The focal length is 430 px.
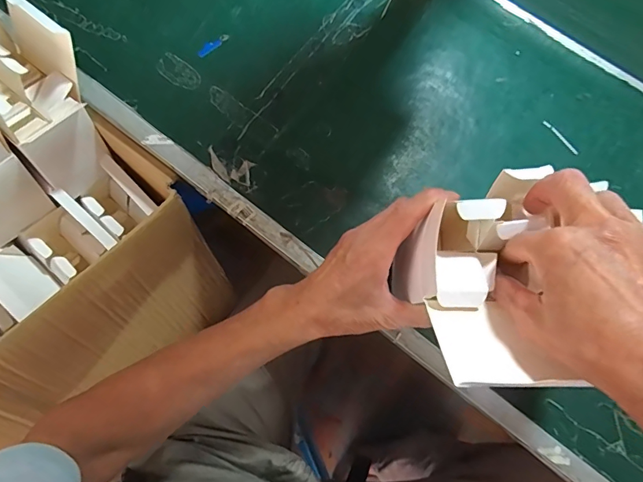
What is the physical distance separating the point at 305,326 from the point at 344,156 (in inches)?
7.94

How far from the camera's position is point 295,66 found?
1.641 ft

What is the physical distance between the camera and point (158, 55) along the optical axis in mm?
493

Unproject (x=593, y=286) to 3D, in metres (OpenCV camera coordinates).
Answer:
(0.143, 0.024, 0.232)

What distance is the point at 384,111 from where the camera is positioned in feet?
1.588

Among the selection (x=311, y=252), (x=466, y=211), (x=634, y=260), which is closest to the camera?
(x=634, y=260)

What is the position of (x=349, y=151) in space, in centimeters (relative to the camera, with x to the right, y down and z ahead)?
(3.0, -9.8, 47.2)

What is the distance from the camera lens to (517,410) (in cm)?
40.4

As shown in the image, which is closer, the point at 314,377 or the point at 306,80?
the point at 306,80

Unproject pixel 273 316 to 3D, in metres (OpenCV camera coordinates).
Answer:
(-0.041, 0.065, 0.364)

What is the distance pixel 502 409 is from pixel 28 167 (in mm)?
546

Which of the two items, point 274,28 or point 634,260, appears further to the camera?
point 274,28

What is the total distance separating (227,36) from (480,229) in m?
0.375

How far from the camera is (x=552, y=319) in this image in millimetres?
248

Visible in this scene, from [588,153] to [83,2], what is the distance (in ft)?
2.043

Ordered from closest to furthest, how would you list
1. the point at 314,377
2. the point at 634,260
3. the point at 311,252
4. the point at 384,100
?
the point at 634,260, the point at 311,252, the point at 384,100, the point at 314,377

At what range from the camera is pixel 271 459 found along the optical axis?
476mm

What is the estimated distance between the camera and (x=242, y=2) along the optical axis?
1.706 ft

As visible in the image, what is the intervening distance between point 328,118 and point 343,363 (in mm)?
777

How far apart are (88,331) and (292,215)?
248 millimetres

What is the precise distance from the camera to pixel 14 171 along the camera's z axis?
443 mm

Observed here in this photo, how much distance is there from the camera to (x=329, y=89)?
491mm

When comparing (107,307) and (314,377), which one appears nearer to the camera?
(107,307)
